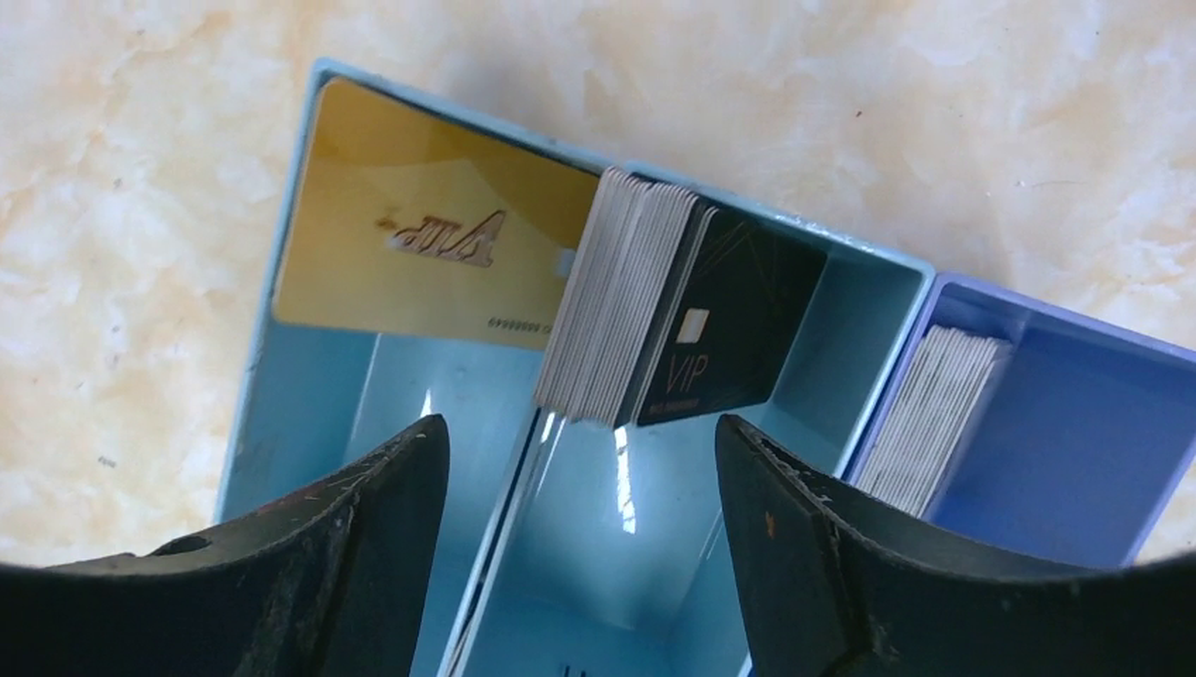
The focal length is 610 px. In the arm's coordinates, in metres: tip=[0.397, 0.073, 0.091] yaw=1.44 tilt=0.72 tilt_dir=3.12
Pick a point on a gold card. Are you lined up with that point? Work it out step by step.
Gold card: pixel (437, 217)
Going straight down, the gripper lands at: (604, 369)
Offset right in the image ~ -0.036 m
Offset up in the image ~ 0.051 m
Image right, in the arm's axes = (cos(yaw), sin(yaw)) = (cos(1.44), sin(1.44)) = (0.130, 0.991)
Image up, in the arm's axes = (-sin(yaw), cos(yaw)) = (-0.991, 0.130)
Move = offset right * image right + offset up * image up = -0.036 * (0.130, 0.991) + 0.051 * (-0.991, 0.130) = (-0.055, -0.029) m
Target = tip + move = (0.397, 0.073) + (-0.055, -0.029) = (0.342, 0.044) m
Distance to move = sqrt((-0.055)**2 + (-0.029)**2) = 0.062 m
Lined up (within 0.02 m)? 0.062 >= 0.02, so no
